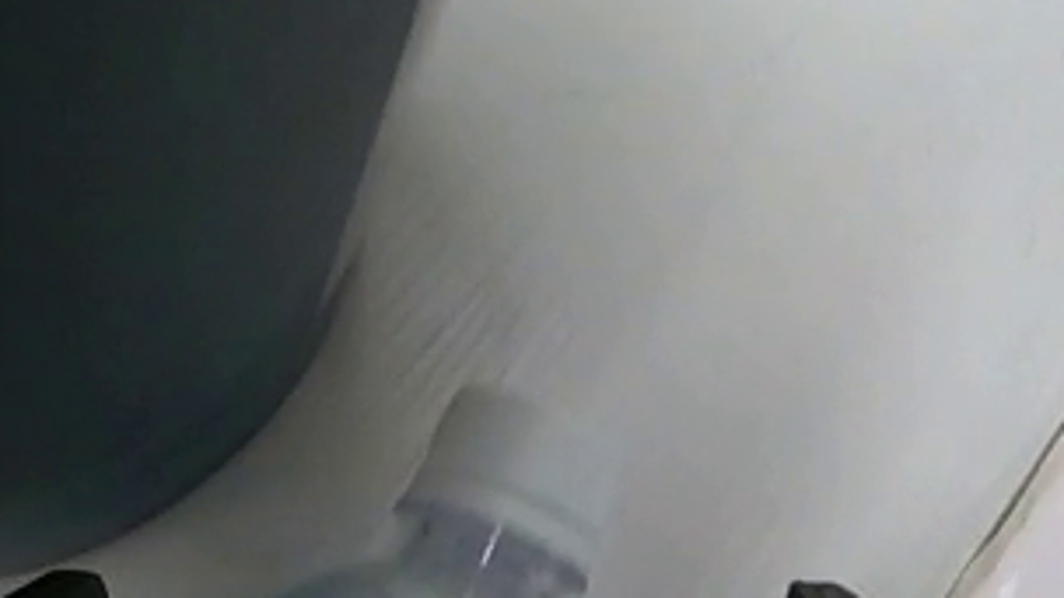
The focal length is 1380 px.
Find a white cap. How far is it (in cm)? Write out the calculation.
Location: (512, 466)
Opposite edges: (435, 438), (607, 507)
Apparent size = sqrt((607 - 435)^2 + (507 - 438)^2) = 185 px
Physical size: about 3.3 cm
Distance from the camera = focal length * physical size / apparent size = 1380 * 3.3 / 185 = 24.6 cm
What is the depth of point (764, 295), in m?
0.251
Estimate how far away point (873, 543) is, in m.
0.247
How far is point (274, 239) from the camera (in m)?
0.235
